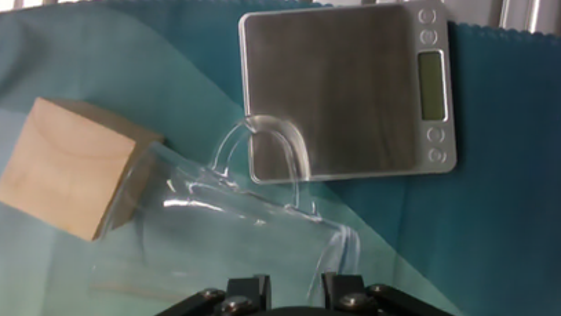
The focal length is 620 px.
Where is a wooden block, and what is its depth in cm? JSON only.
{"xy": [80, 145], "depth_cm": 33.7}
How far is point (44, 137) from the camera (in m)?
0.338
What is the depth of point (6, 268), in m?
0.397
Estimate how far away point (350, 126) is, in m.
0.377
